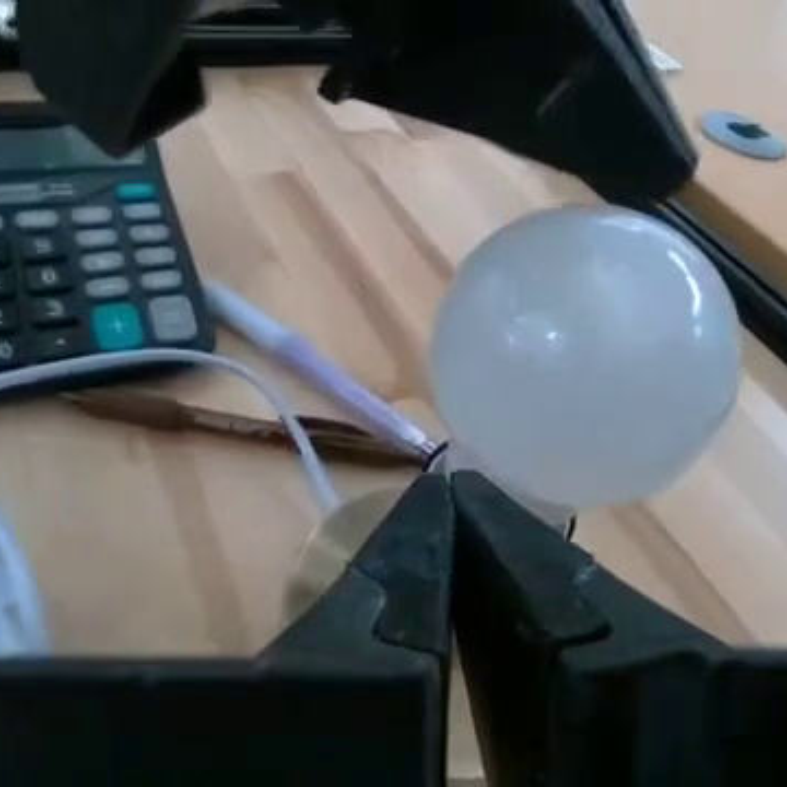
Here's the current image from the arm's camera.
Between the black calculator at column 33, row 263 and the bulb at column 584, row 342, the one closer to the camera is the bulb.
